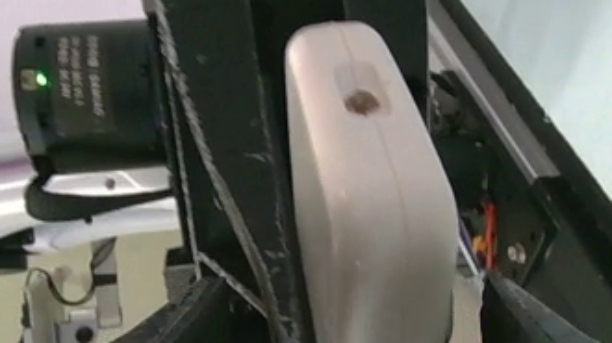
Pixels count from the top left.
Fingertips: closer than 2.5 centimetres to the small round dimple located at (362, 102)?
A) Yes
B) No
B
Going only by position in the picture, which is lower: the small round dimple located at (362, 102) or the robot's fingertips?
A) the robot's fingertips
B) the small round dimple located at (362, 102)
A
